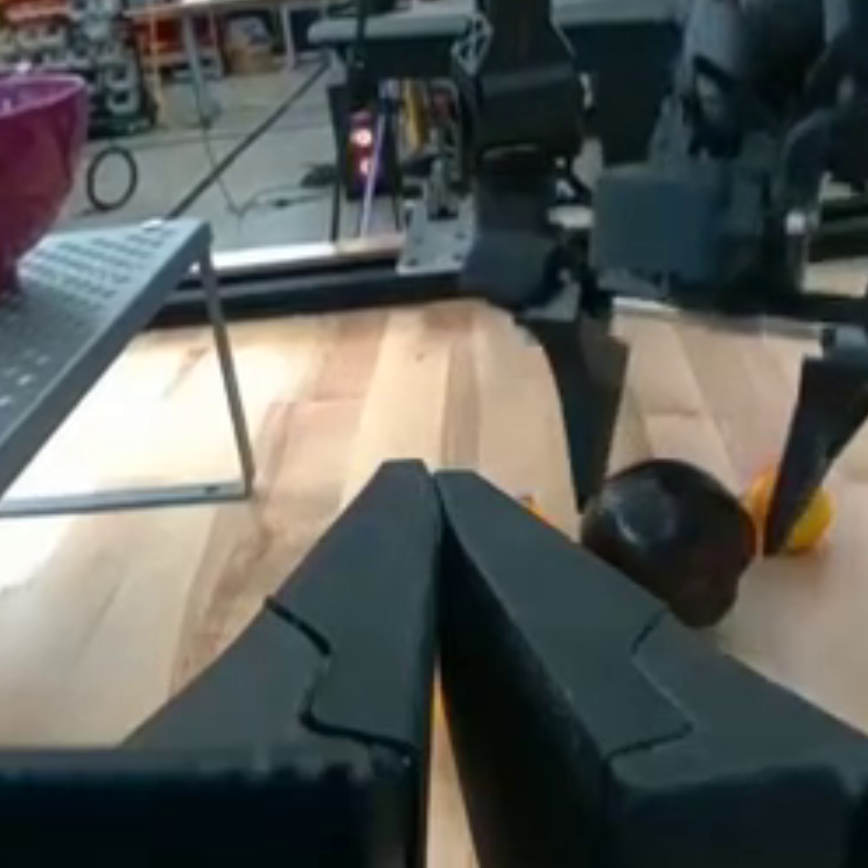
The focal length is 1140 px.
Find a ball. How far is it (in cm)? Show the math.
Location: (670, 533)
Edges: (611, 480), (737, 580)
Size in pixels = sqrt((737 - 611)^2 + (580 - 480)^2) = 161 px
Physical size: about 5.1 cm
Depth = focal length * physical size / size in pixels = 1140 * 5.1 / 161 = 36.1 cm
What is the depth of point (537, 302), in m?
0.429
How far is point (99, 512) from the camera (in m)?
0.555
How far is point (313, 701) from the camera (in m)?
0.063
